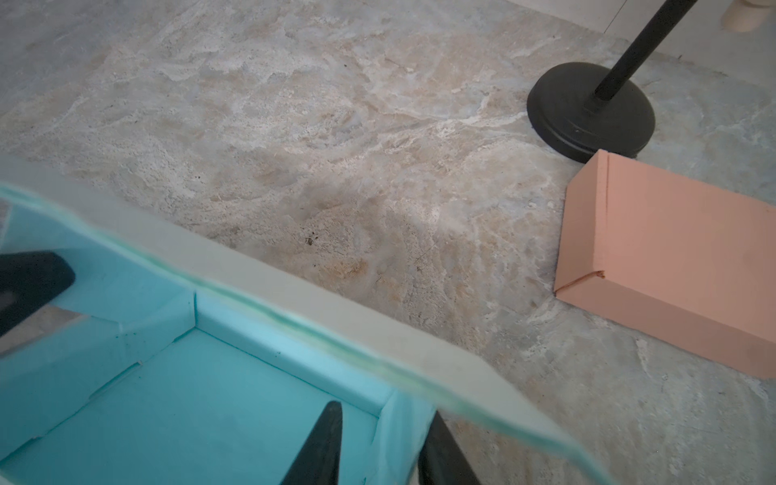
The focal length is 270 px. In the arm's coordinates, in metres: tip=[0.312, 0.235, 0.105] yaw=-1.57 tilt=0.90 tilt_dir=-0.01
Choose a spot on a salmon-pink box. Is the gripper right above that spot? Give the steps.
Salmon-pink box: pixel (667, 258)
Going straight down, the gripper lands at: (369, 407)
Error right in the image ≈ 0.192 m
Error up in the image ≈ 0.080 m
Image right, in the arm's axes = (cos(yaw), sin(yaw)) = (cos(-1.57), sin(-1.57)) = (0.001, -1.000)
Image up, in the arm's axes = (-sin(yaw), cos(yaw)) = (1.000, 0.001)
Move = error right * image right + error up * image up = 0.192 * (0.001, -1.000) + 0.080 * (1.000, 0.001) = (0.080, -0.192) m
Target = tip + move = (0.312, 0.235) + (0.080, -0.192) = (0.392, 0.043) m
Distance to move = sqrt(0.080^2 + (-0.192)^2) = 0.208 m
Lined up (within 0.02 m)? 0.208 >= 0.02, so no
